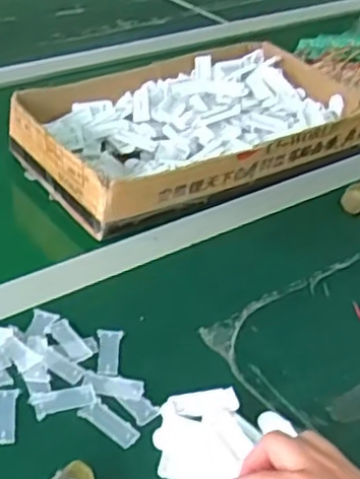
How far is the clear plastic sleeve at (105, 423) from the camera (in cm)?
51.3
